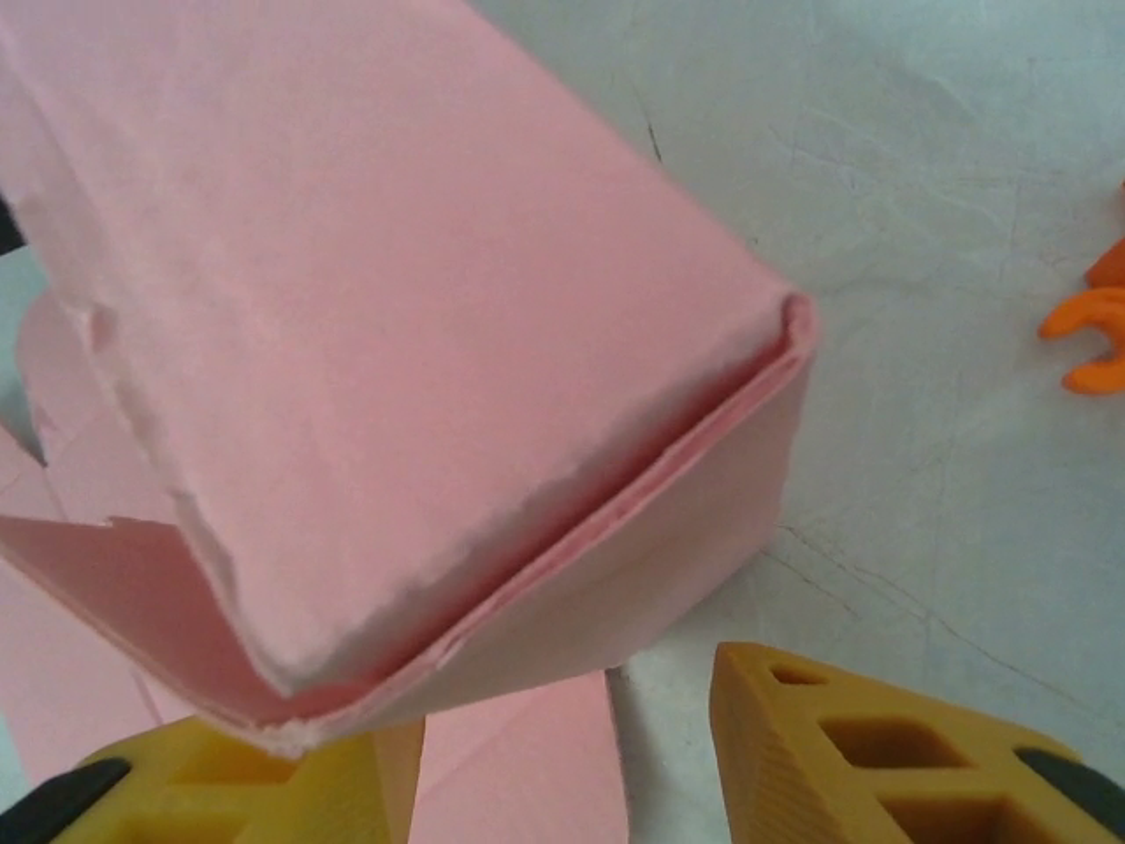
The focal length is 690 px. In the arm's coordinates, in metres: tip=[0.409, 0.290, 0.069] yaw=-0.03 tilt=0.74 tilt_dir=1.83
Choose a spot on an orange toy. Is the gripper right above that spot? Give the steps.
Orange toy: at (1095, 308)
Spot straight below the gripper: (630, 654)
Offset right in the image ≈ 0.086 m
Offset up in the image ≈ 0.059 m
Image right, in the arm's axes = (cos(yaw), sin(yaw)) = (cos(-0.03), sin(-0.03)) = (1.000, -0.030)
Image up, in the arm's axes = (-sin(yaw), cos(yaw)) = (0.030, 1.000)
Move = offset right × image right + offset up × image up = 0.086 × (1.000, -0.030) + 0.059 × (0.030, 1.000) = (0.088, 0.056) m
Target = tip + move = (0.409, 0.290) + (0.088, 0.056) = (0.497, 0.346) m
Length of the move = √(0.088² + 0.056²) = 0.104 m
Lined up (within 0.02 m)? 0.104 ≥ 0.02, so no
